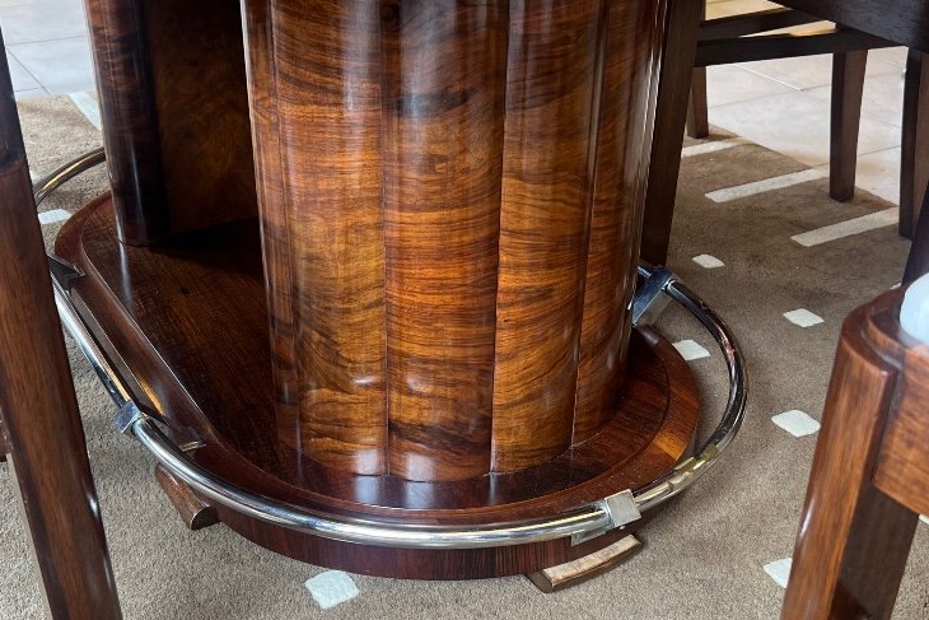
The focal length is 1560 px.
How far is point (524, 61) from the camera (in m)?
1.250
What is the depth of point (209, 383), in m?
1.584
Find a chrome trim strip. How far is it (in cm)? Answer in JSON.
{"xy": [397, 531], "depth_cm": 137.7}
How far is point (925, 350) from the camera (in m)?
0.910
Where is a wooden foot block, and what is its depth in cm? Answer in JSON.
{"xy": [586, 564], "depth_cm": 145.2}
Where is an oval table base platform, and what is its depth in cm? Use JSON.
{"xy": [236, 425], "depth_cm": 151.9}
